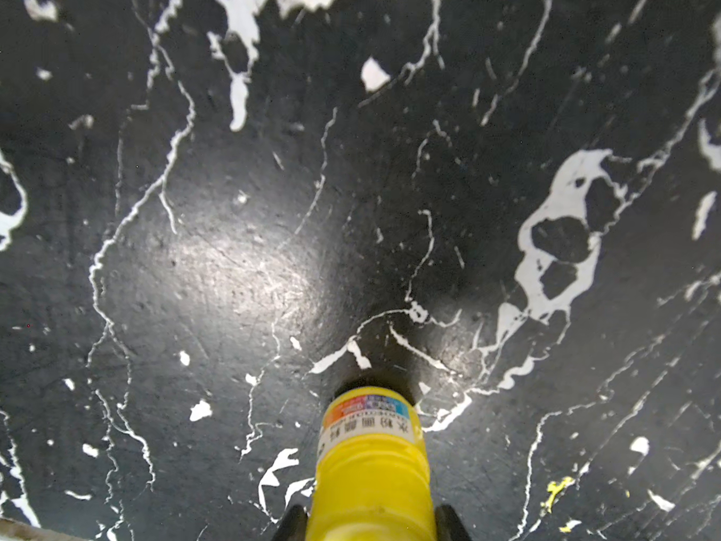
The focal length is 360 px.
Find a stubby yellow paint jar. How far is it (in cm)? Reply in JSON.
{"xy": [371, 536], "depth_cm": 7.8}
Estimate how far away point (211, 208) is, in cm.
9.5
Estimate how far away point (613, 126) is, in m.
0.086
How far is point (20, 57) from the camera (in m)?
0.083
